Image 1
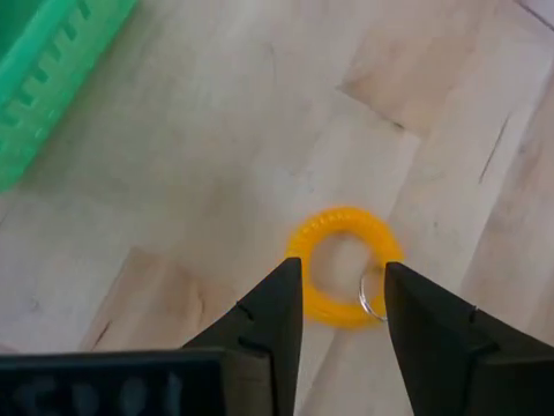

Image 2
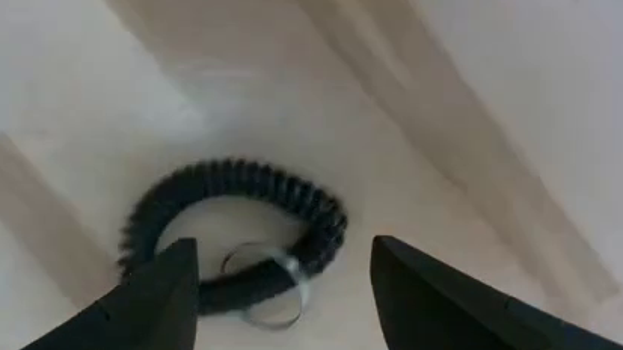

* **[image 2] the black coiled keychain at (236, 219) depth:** 0.12 meters
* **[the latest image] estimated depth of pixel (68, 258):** 0.12 meters
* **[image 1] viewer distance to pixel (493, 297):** 0.19 meters
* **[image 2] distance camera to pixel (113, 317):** 0.06 meters
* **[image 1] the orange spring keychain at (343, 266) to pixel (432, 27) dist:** 0.13 meters
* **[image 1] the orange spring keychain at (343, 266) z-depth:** 0.17 meters
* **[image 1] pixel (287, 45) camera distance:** 0.17 meters
